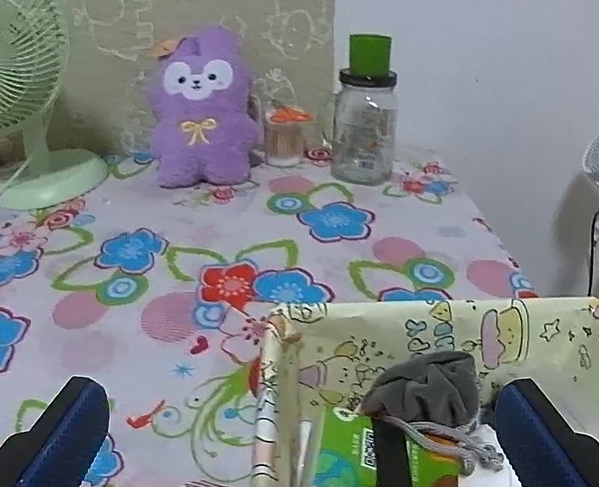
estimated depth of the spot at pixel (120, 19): 62 cm
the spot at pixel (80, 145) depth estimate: 72 cm
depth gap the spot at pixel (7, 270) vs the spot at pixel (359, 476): 25 cm
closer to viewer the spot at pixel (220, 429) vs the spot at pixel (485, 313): the spot at pixel (485, 313)
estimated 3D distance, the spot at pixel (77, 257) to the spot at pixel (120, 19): 38 cm
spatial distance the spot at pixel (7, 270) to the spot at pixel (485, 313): 45 cm
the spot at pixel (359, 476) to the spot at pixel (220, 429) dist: 13 cm
